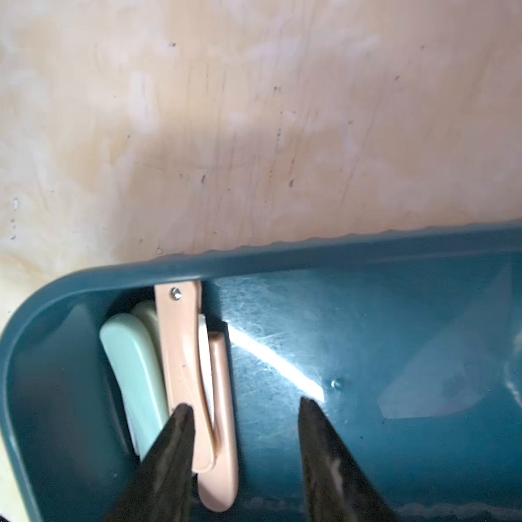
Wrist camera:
Estimate how far the green fruit knife located at (136,362) sits to the left or right of the gripper tips. Round it. Answer: Left 0.05 metres.
What advance is still needed to bring the fingertips level with the pink fruit knife located at (181,343)? Round it. Answer: Around 0.04 metres.
how far is the pink fruit knife located at (181,343) off the gripper centerline, left or right? Round it. Answer: Left 0.03 metres.
How far past the fingertips, in the pointing direction, is the green fruit knife located at (136,362)? Round it. Answer: Around 0.04 metres.
